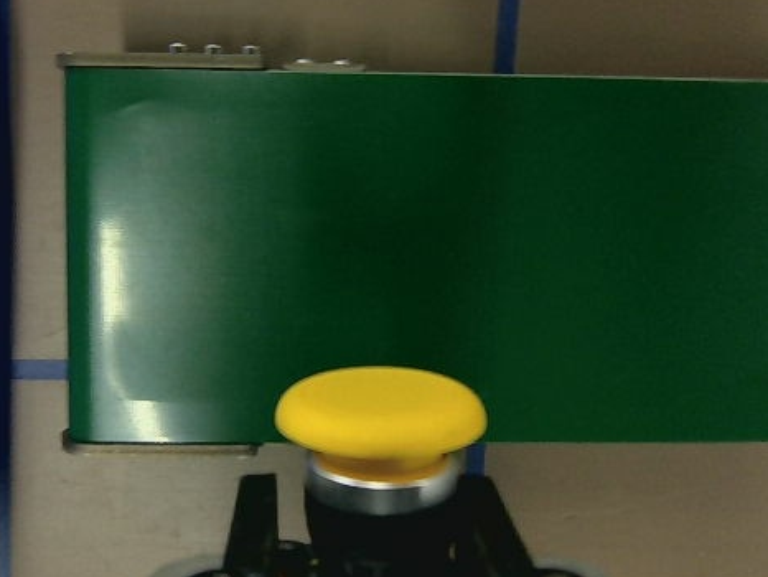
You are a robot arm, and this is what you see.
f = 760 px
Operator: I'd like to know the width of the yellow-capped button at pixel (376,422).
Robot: Around 4.4cm
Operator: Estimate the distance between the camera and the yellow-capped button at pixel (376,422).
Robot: Around 15.2cm
